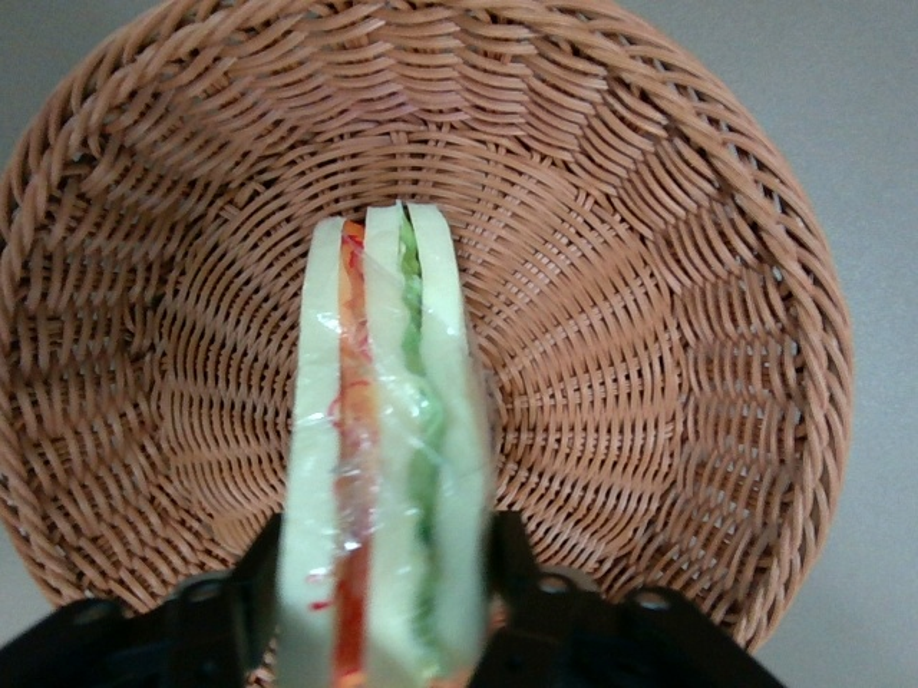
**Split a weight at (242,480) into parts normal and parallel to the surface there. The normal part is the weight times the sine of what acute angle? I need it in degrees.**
Approximately 86 degrees.

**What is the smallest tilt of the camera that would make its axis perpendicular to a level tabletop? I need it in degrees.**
Approximately 15 degrees.

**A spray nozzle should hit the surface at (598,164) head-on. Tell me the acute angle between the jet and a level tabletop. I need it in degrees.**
Approximately 34 degrees.

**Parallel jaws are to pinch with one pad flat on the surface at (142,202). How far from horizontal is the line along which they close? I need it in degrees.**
Approximately 36 degrees.

